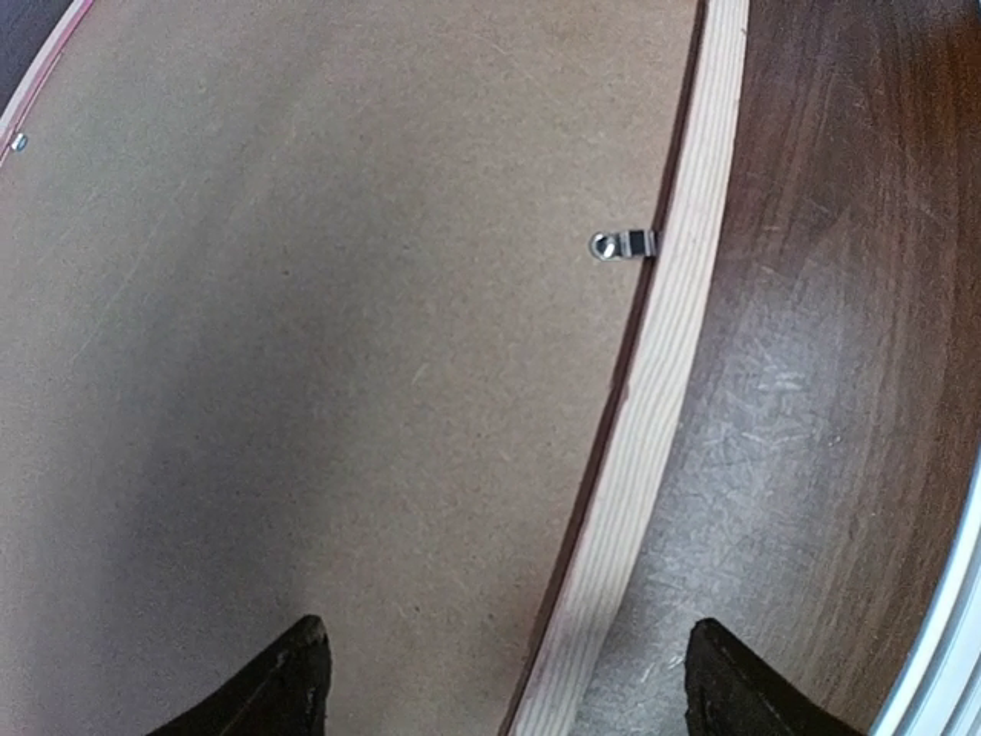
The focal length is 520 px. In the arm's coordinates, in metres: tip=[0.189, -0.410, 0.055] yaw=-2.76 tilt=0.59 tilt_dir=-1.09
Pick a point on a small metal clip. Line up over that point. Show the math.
Small metal clip: at (632, 244)
Spot straight below the gripper: (517, 605)
Gap right in the image ≈ 0.031 m
Gap up in the image ≈ 0.096 m
Image right, in the arm's axes = (cos(yaw), sin(yaw)) = (cos(-2.76), sin(-2.76)) = (-0.928, -0.372)
Image up, in the arm's axes = (-sin(yaw), cos(yaw)) = (0.372, -0.928)
Move = gap right * image right + gap up * image up = 0.031 * (-0.928, -0.372) + 0.096 * (0.372, -0.928) = (0.007, -0.101) m
Target = tip + move = (0.189, -0.410) + (0.007, -0.101) = (0.196, -0.511) m
Distance to move = sqrt(0.007^2 + (-0.101)^2) = 0.101 m
Lined up already (within 0.02 m)? 0.101 >= 0.02, so no
